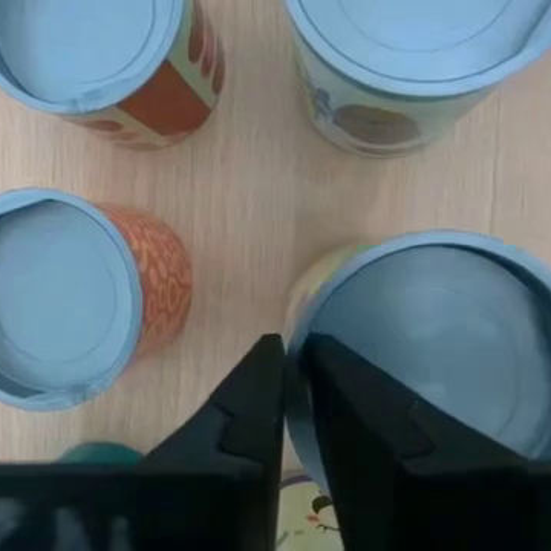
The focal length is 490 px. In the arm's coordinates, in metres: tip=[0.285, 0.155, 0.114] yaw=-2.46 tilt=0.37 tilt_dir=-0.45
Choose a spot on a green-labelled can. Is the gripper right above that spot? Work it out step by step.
Green-labelled can: at (450, 368)
Where the gripper would land: (322, 306)
Error right in the image ≈ 0.031 m
Error up in the image ≈ -0.002 m
Image right, in the arm's axes = (cos(yaw), sin(yaw)) = (cos(-2.46), sin(-2.46)) = (-0.777, -0.630)
Image up, in the arm's axes = (-sin(yaw), cos(yaw)) = (0.630, -0.777)
Move = error right × image right + error up × image up = 0.031 × (-0.777, -0.630) + (-0.002) × (0.630, -0.777) = (-0.025, -0.018) m
Target = tip + move = (0.285, 0.155) + (-0.025, -0.018) = (0.260, 0.137) m
Distance to move = √((-0.025)² + (-0.018)²) = 0.031 m
Lined up (within 0.02 m)? 0.031 ≥ 0.02, so no
